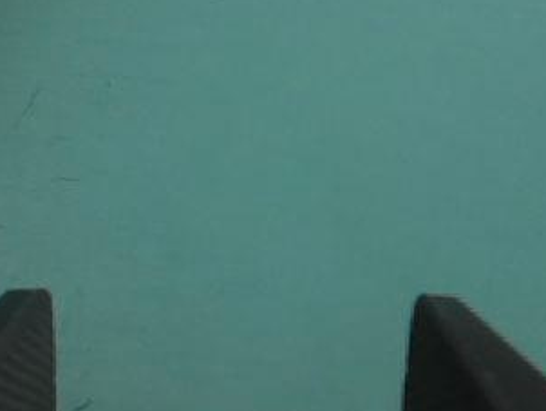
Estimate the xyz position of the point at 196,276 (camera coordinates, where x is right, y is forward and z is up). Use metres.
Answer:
(-0.037, 0.427, -0.033)

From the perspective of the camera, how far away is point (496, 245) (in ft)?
1.555

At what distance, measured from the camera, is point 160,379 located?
1.338 ft

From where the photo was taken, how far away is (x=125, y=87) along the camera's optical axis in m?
0.448

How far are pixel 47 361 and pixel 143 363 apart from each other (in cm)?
29.6

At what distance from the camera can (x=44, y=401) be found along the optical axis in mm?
117

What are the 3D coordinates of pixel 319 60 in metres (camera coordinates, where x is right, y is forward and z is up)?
(0.025, 0.483, 0.079)

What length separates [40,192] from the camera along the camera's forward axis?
41.9 cm

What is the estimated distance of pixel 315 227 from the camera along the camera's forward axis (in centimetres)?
45.1

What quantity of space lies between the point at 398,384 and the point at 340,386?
0.094ft

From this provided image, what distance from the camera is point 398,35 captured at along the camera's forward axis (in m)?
0.501

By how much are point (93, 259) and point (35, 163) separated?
55 mm

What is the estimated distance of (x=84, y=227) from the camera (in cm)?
42.0

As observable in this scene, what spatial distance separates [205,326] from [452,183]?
0.509 feet

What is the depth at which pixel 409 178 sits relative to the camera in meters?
0.474

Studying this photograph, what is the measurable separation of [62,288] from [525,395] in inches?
13.24

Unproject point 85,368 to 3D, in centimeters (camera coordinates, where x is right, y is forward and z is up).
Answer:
(-8.3, 40.1, -7.2)

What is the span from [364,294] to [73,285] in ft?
0.462
